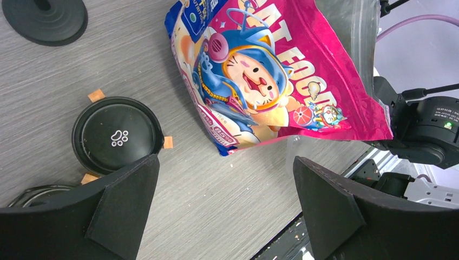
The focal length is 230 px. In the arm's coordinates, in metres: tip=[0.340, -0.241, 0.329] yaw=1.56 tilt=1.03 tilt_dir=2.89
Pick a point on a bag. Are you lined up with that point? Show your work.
Bag: pixel (270, 75)
Spot straight below the gripper: (164, 157)
Offset right in the picture ≈ 0.085 m
Offset up in the picture ≈ 0.093 m
Picture right, in the arm's axes = (cos(yaw), sin(yaw)) = (cos(1.56), sin(1.56)) = (0.011, 1.000)
Picture up, in the arm's axes = (-sin(yaw), cos(yaw)) = (-1.000, 0.011)
Move = offset right × picture right + offset up × picture up = 0.085 × (0.011, 1.000) + 0.093 × (-1.000, 0.011) = (-0.092, 0.086) m
Target = tip + move = (0.340, -0.241) + (-0.092, 0.086) = (0.248, -0.155) m
Length of the move = √((-0.092)² + 0.086²) = 0.126 m
Lined up (within 0.02 m)? 0.126 ≥ 0.02, so no
